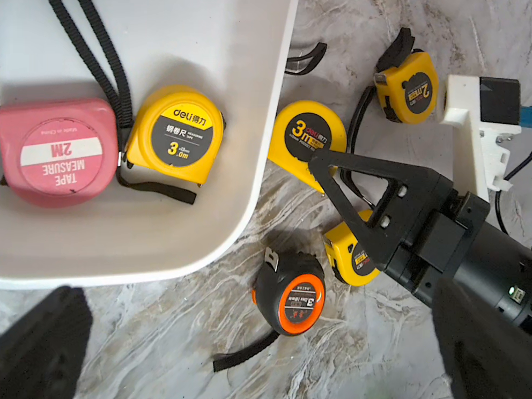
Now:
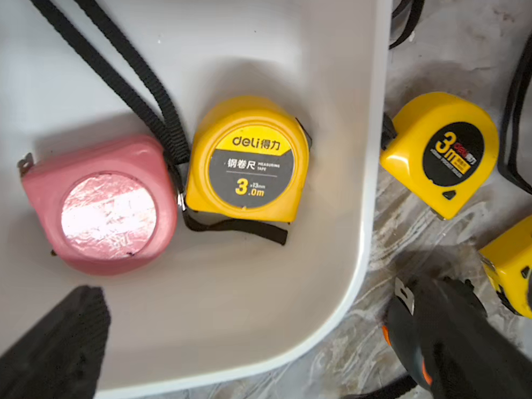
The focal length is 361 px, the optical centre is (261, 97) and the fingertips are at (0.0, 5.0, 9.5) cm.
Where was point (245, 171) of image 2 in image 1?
[177, 137]
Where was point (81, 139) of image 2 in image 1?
[44, 93]
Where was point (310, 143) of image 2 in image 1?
[224, 127]
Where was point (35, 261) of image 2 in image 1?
out of view
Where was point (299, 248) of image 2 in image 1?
[203, 206]
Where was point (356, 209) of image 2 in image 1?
[249, 181]
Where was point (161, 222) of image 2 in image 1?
[104, 168]
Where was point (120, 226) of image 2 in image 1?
[70, 165]
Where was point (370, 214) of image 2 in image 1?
[257, 190]
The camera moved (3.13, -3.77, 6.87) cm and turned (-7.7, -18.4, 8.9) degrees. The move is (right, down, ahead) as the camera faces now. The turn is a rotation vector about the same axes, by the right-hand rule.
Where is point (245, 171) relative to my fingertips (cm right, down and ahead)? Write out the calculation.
Same point in image 1: (177, 137)
Lens distortion: small
Corrected for the turn = (177, 137) rotated by (7.7, 18.4, -8.9) degrees = (298, 91)
Parallax in y = 91 - 171 = -80 px
Pixels from centre = 91 - 97 = -6 px
Depth = (focal length * move down - pixels from centre * move ahead) / parallax = (361 * (-3.77) - (-6) * 6.87) / (-80) = (-1360.97 - (-41.22)) / (-80) = -1319.75 / (-80) = 16.5 cm
Right of the camera ~ -0.7 cm
Down from the camera ~ 3.2 cm
From the fingertips = (right, down, depth) - fingertips = (-0.7, 3.2, 16.5) - (0.0, 5.0, 9.5) = (-0.7, -1.8, 7.0) cm
Would closing now pinch that exact spot? no
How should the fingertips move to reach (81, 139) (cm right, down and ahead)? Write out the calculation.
Same point in image 1: (44, 93)
Lens distortion: small
Corrected for the turn = (44, 93) rotated by (7.7, 18.4, -8.9) degrees = (178, 69)
Parallax in x = 178 - 81 = 97 px
Pixels from centre = 178 - 261 = -83 px
Depth = (focal length * move right - pixels from centre * move ahead) / parallax = (361 * 3.13 - (-83) * 6.87) / 97 = (1129.93 - (-570.21)) / 97 = 1700.14 / 97 = 17.5 cm
Right of the camera = (x - centre x) * depth / focal length = (81 - 261) * 17.5 / 361 = -8.7 cm
Down from the camera = (y - centre y) * depth / focal length = (139 - 97) * 17.5 / 361 = 2.0 cm
From the fingertips = (right, down, depth) - fingertips = (-8.7, 2.0, 17.5) - (0.0, 5.0, 9.5) = (-8.7, -3.0, 8.0) cm
Would closing now pinch that exact spot? no
